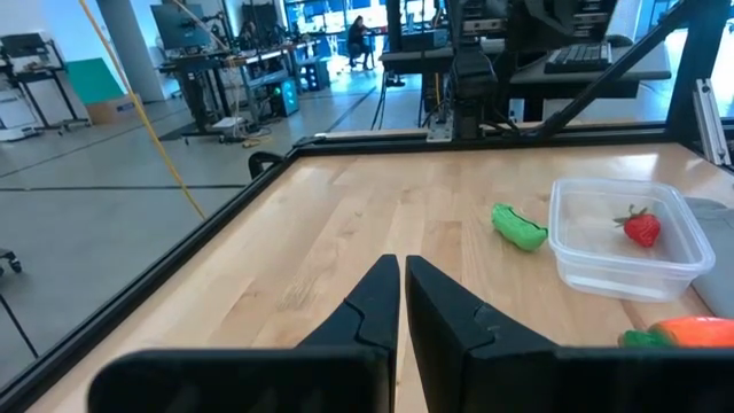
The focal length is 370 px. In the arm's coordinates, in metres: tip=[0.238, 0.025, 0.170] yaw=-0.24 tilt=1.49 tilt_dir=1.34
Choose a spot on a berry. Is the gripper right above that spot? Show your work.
Berry: at (640, 224)
Where the gripper would land: below the picture
Error right in the picture ≈ 0.265 m
Error up in the picture ≈ 0.259 m
Picture right, in the arm's axes = (cos(yaw), sin(yaw)) = (cos(-0.24), sin(-0.24)) = (0.971, -0.238)
Picture up, in the arm's axes = (-sin(yaw), cos(yaw)) = (0.238, 0.971)
Move = error right * picture right + error up * picture up = 0.265 * (0.971, -0.238) + 0.259 * (0.238, 0.971) = (0.319, 0.188) m
New position = tip + move = (0.238, 0.025) + (0.319, 0.188) = (0.557, 0.213) m
Length of the move = sqrt(0.319^2 + 0.188^2) = 0.370 m
Lined up (within 0.02 m)? 0.370 >= 0.02, so no
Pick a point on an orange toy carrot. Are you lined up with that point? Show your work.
Orange toy carrot: at (702, 336)
Where the gripper would land: below the picture
Error right in the picture ≈ 0.217 m
Error up in the picture ≈ 0.114 m
Picture right, in the arm's axes = (cos(yaw), sin(yaw)) = (cos(-0.24), sin(-0.24)) = (0.971, -0.238)
Picture up, in the arm's axes = (-sin(yaw), cos(yaw)) = (0.238, 0.971)
Move = error right * picture right + error up * picture up = 0.217 * (0.971, -0.238) + 0.114 * (0.238, 0.971) = (0.238, 0.059) m
New position = tip + move = (0.238, 0.025) + (0.238, 0.059) = (0.476, 0.084) m
Length of the move = sqrt(0.238^2 + 0.059^2) = 0.245 m
Lined up (within 0.02 m)? 0.245 >= 0.02, so no
